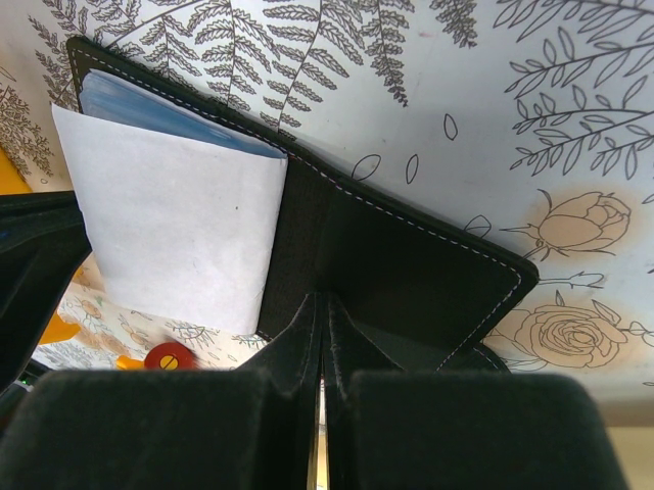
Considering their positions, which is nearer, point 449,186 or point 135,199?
point 449,186

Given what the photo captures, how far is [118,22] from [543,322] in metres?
0.155

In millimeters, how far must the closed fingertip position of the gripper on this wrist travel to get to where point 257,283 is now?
27

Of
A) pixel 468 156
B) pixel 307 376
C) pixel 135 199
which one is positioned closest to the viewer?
pixel 307 376

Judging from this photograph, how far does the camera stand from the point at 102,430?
3.1 cm

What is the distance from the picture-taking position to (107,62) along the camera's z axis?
0.407ft

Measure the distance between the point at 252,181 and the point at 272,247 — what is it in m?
0.031

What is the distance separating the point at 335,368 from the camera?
80 millimetres

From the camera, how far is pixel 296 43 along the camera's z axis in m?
0.099

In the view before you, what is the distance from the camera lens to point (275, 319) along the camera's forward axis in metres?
0.170

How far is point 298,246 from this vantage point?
13.6 cm

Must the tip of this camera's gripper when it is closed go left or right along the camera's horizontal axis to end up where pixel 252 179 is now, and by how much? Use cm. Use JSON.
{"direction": "left", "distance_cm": 2.1}

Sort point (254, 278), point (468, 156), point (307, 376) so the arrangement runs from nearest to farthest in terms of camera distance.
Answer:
1. point (307, 376)
2. point (468, 156)
3. point (254, 278)

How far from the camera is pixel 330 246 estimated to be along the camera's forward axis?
130 millimetres

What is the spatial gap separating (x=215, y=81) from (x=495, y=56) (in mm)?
76

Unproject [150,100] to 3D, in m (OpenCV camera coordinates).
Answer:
(-0.054, -0.045, 0.122)

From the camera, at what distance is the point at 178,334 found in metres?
0.233

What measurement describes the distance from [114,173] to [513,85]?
0.112 meters

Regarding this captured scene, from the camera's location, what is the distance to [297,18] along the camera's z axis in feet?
0.312

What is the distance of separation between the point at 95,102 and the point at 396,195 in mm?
97

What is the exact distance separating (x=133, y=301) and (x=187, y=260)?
0.041 meters

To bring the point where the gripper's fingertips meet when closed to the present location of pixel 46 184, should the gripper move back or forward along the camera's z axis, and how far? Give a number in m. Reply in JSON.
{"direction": "forward", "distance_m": 0.045}

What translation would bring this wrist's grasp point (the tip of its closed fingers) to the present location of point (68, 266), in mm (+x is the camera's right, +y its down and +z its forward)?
(-102, -13, 10)

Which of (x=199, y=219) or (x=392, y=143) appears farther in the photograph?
(x=199, y=219)

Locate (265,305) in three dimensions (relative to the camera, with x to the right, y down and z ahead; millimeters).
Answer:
(-26, 24, 167)

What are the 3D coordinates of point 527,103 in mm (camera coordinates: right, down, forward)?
(43, -31, 85)

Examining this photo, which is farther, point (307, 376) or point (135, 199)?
point (135, 199)
